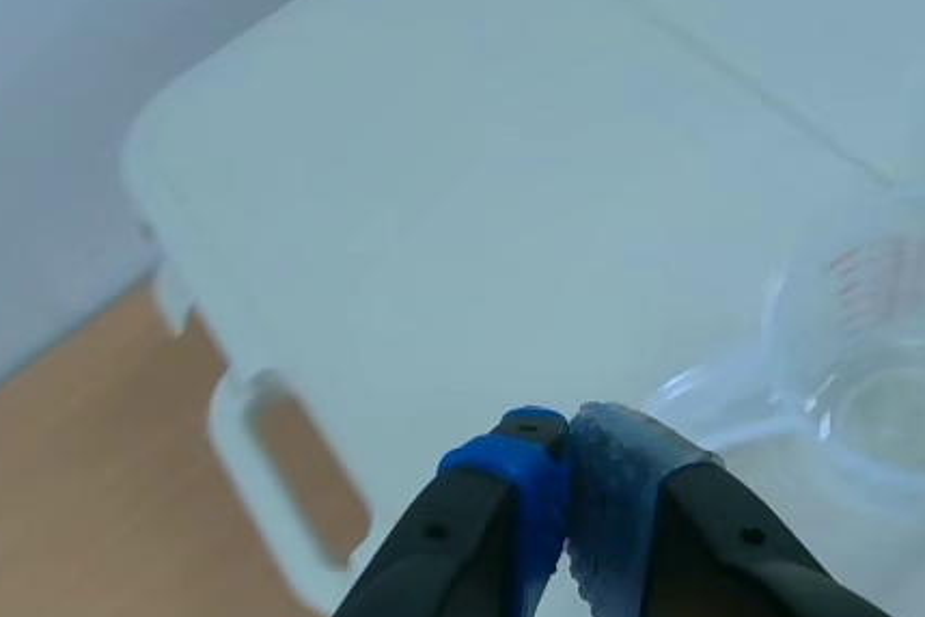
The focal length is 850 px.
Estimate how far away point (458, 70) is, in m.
0.434
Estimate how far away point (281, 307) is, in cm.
39.4
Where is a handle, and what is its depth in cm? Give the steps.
Position in the image: (723, 404)
Edge pixels: (701, 366), (736, 448)
Apparent size = sqrt((736 - 701)^2 + (448 - 366)^2) = 89 px
True size ≈ 2.5 cm
Depth = focal length * true size / apparent size = 850 * 2.5 / 89 = 23.9 cm
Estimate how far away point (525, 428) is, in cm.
12.5
